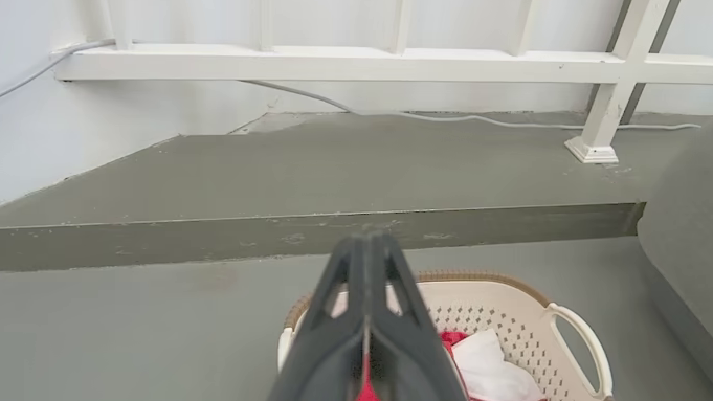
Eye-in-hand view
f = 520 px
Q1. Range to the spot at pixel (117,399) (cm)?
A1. 56.8

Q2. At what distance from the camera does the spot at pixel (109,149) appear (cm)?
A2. 81.6

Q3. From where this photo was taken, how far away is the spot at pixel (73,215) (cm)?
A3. 70.6

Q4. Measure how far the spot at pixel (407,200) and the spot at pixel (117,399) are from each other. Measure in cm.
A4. 48.2

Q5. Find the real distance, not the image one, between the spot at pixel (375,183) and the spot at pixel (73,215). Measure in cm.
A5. 44.6

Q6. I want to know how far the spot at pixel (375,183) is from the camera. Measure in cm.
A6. 83.3

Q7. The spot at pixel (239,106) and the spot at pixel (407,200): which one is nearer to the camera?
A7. spot at pixel (407,200)

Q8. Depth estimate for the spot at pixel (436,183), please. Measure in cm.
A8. 84.7

